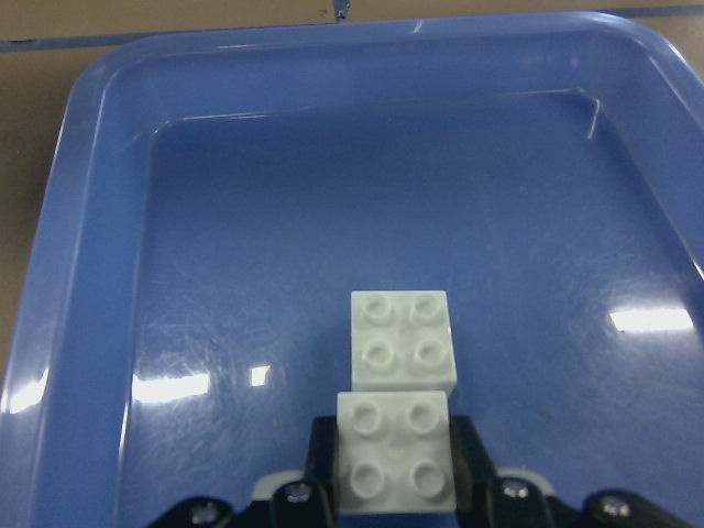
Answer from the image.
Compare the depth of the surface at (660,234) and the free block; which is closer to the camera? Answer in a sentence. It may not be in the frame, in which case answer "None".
The free block sits closer.
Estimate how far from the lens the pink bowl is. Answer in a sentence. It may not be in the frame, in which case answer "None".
None
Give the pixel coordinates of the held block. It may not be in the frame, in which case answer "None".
(395,451)
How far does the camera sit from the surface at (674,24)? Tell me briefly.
29.8 cm or so.
